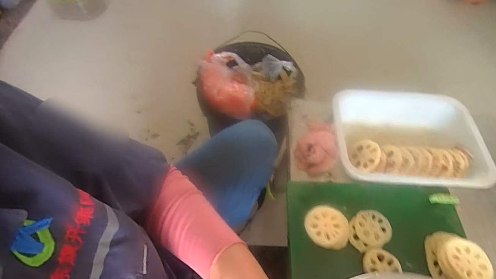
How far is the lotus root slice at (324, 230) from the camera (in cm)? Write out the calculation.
Edge pixels: (304, 227), (349, 227)
True size ≈ 7.9 cm
Size in pixels = 349 - 304 = 45 px
Focal length ≈ 260 px
Distance from the camera = focal length * true size / size in pixels = 260 * 7.9 / 45 = 45.6 cm
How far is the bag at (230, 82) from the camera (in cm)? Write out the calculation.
Edge pixels: (208, 52), (248, 118)
True size ≈ 22.1 cm
Size in pixels = sqrt((248 - 208)^2 + (118 - 52)^2) = 77 px
Distance from the camera = focal length * true size / size in pixels = 260 * 22.1 / 77 = 74.6 cm
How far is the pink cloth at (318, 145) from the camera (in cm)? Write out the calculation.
Edge pixels: (315, 121), (315, 175)
True size ≈ 11.4 cm
Size in pixels = 175 - 121 = 54 px
Distance from the camera = focal length * true size / size in pixels = 260 * 11.4 / 54 = 54.9 cm
